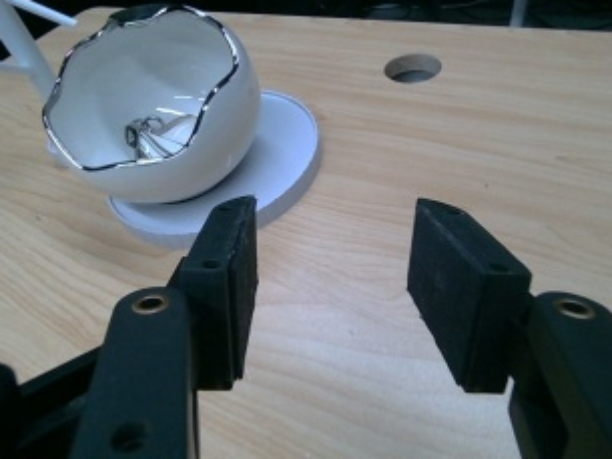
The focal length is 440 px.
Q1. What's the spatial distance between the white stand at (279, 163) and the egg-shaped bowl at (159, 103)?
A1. Around 10.6 cm.

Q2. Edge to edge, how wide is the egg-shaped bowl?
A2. Around 14.0 cm.

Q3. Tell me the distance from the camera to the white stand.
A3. Around 30.9 cm.

